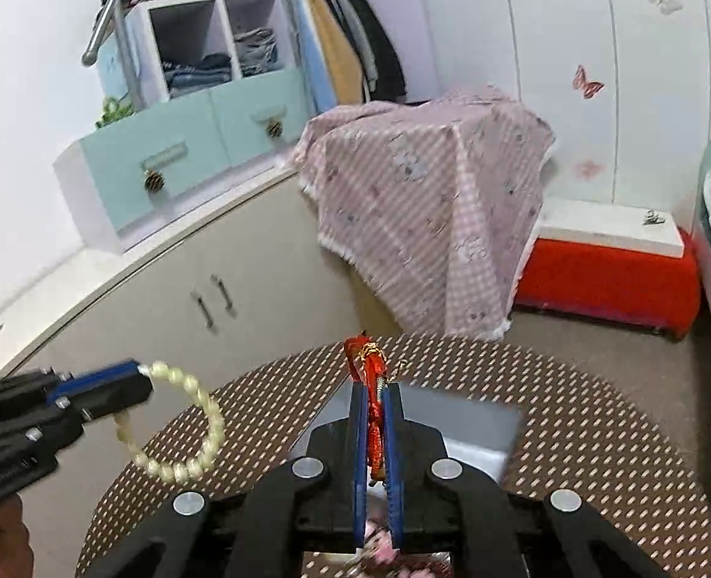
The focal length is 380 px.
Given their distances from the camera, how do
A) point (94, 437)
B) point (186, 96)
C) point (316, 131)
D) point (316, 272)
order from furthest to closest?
point (316, 272)
point (316, 131)
point (186, 96)
point (94, 437)

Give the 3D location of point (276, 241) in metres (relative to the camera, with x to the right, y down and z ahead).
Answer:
(-0.215, -0.129, 1.027)

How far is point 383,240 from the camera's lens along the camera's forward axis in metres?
1.088

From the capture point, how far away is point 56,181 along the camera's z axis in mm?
875

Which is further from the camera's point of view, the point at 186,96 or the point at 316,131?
the point at 316,131

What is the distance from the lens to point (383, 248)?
1.101 metres

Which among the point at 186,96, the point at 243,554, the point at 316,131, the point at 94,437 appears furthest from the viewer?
the point at 316,131

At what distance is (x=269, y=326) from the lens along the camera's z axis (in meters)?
1.052

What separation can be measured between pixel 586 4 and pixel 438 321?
128.3 centimetres

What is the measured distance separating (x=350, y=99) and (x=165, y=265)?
805 mm

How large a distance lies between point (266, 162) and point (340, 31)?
53.3 cm

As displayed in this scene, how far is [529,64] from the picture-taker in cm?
117.1

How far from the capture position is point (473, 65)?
1.288 m

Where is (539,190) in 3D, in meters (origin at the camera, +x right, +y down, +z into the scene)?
(0.636, -0.348, 1.198)

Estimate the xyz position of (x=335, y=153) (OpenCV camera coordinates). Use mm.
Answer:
(-57, -381, 1031)

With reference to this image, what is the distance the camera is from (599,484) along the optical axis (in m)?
0.223

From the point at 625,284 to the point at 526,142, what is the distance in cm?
59.6

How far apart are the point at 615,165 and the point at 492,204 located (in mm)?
714

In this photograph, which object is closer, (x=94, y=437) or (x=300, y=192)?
(x=94, y=437)

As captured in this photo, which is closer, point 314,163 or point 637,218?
point 314,163

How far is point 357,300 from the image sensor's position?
1.354 m

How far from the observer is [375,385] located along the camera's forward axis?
0.123 metres

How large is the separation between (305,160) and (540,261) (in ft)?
2.842
